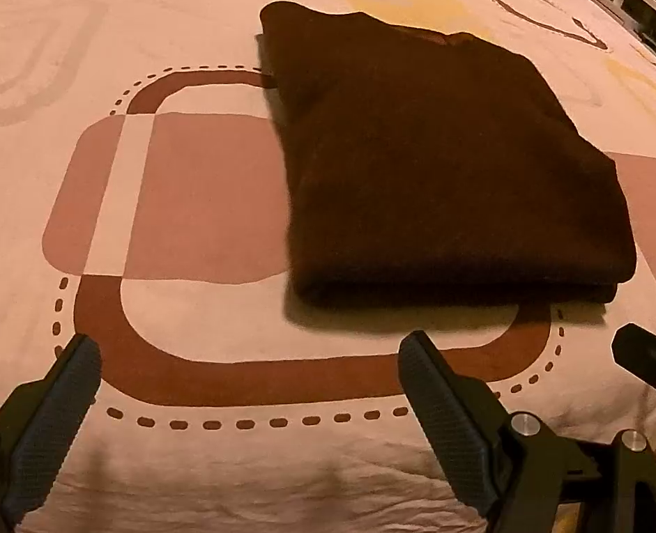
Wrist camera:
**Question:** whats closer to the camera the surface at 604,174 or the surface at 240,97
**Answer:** The surface at 604,174 is in front.

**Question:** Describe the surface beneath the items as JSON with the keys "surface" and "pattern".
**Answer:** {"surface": "pale fabric sheet", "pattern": "rounded pink and brown shapes with dashed outlines"}

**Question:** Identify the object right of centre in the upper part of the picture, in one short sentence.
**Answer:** It is a folded piece of dark brown fabric, possibly a garment.

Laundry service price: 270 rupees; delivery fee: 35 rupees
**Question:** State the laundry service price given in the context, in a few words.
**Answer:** 270 rupees

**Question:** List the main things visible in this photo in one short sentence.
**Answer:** The photo shows a folded dark brown cloth item, a pale patterned sheet and parts of a black gripper.

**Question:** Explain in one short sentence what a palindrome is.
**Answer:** A palindrome is a word or phrase that reads the same forwards and backwards.

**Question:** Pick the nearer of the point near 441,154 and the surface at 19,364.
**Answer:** the surface at 19,364

